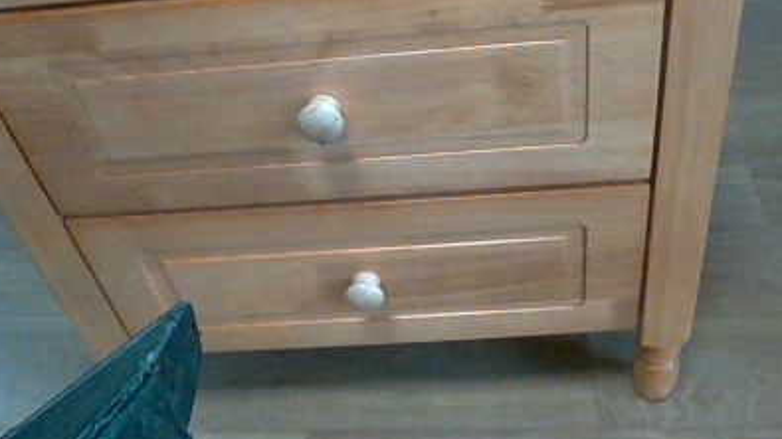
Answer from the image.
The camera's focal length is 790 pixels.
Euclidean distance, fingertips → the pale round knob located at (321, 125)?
13.1 inches
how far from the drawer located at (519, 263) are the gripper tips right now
16.8 inches
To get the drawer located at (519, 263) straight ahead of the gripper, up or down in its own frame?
down
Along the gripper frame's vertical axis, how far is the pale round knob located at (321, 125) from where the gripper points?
down 5.2 inches
